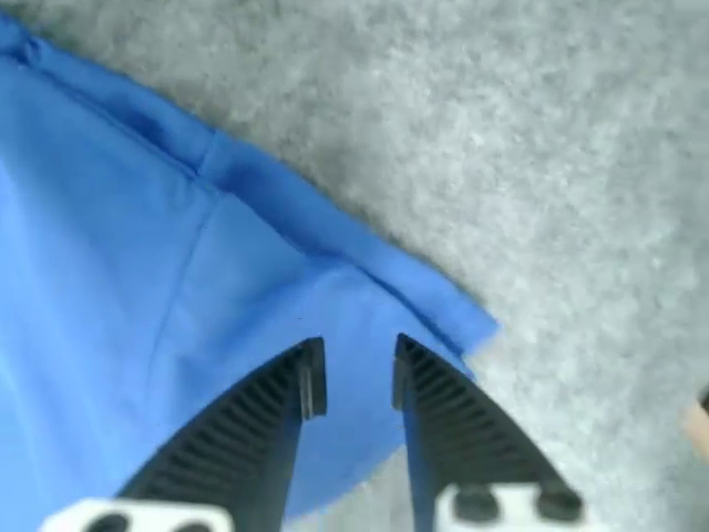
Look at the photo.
Question: Of the two, the blue shirt seen at (x=166, y=277) and point (x=260, y=399), which is closest to the camera?
Answer: point (x=260, y=399)

Question: What is the depth value of point (x=379, y=18) (m)?
Answer: 0.124

Question: how far away is point (x=264, y=92) from the camera in this shot
I need it in m.
Answer: 0.132

Question: Give the depth of point (x=407, y=109) relative to the camera. I need it in m.
Answer: 0.133

Question: In the actual world, point (x=379, y=18) is how far from the blue shirt seen at (x=166, y=277) (m)?
Answer: 0.088

Question: Is point (x=27, y=448) or point (x=370, y=232) the nearer one?
Answer: point (x=370, y=232)

Question: What's the spatial distance between point (x=260, y=399) and point (x=370, y=232) (m)?
Answer: 0.059

